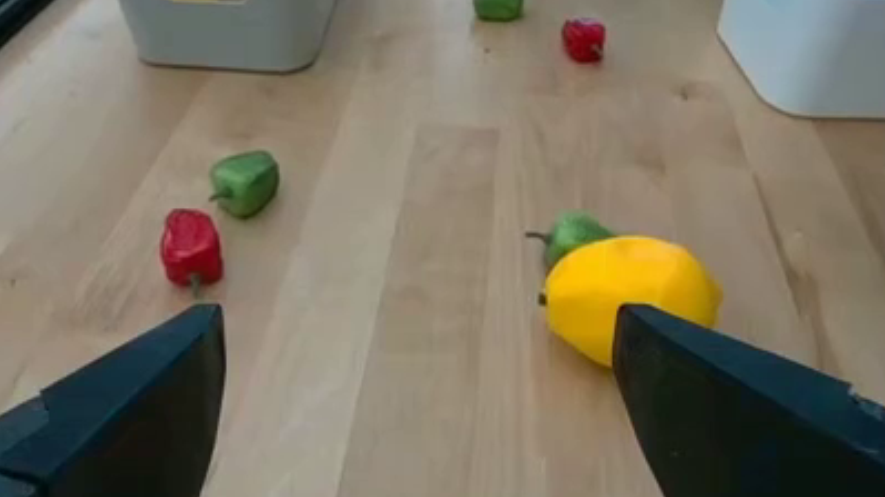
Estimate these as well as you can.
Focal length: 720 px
Which direction, left or right, is a sideways-moving arm going if it passes over the small red toy pepper seen at (189, 249) before the yellow fruit seen at (619, 271)? right
Sweeping across the image from its right edge, which of the small red toy pepper seen at (189, 249) or the yellow fruit seen at (619, 271) would the gripper draw level with first? the yellow fruit
After spinning the image half a turn, is the green pepper seen at (249, 171) on the left-hand side? no
Suppose you trimmed away the left half of the picture. Would most of the green pepper seen at (249, 171) remain? no
